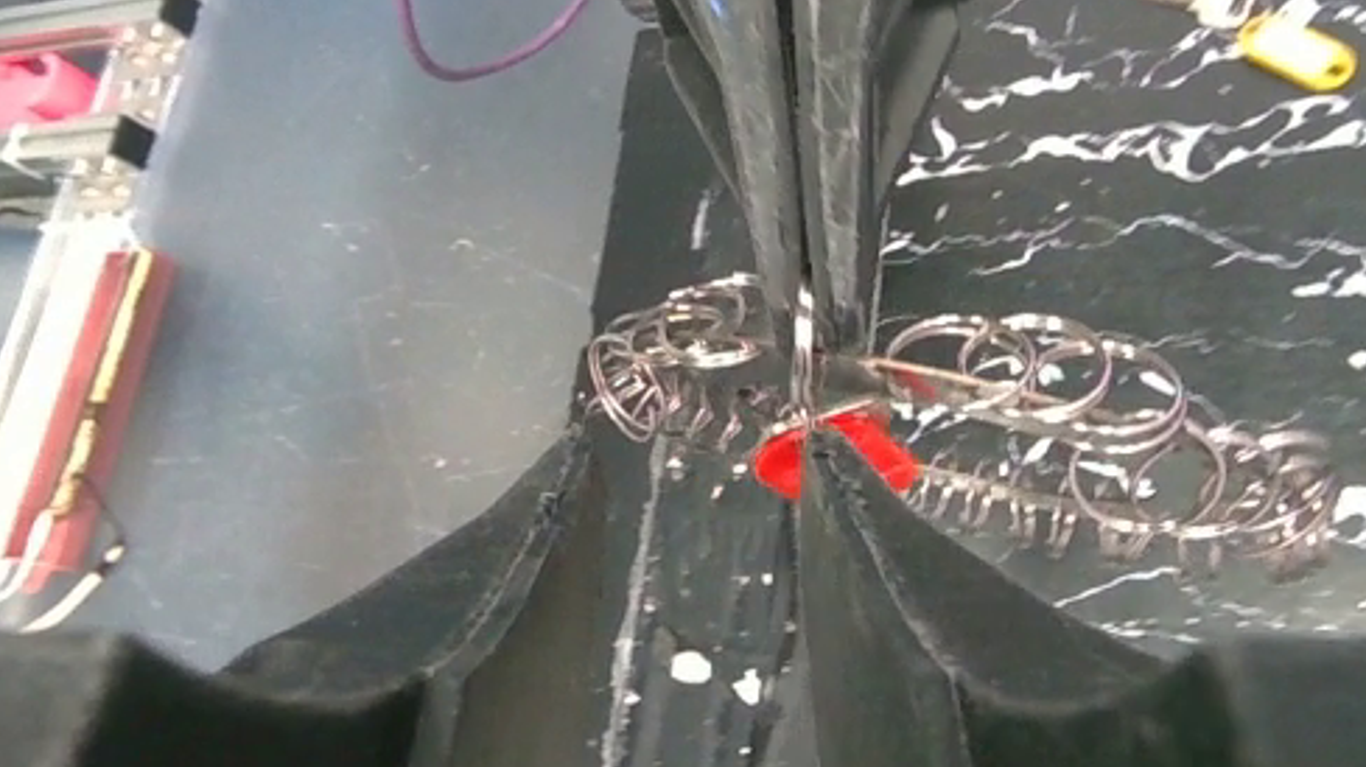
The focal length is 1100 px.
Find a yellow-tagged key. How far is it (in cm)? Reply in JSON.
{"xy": [1286, 46], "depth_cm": 47.1}
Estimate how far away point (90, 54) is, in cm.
84.3
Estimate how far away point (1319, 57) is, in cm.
46.4
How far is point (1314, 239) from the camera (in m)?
0.444
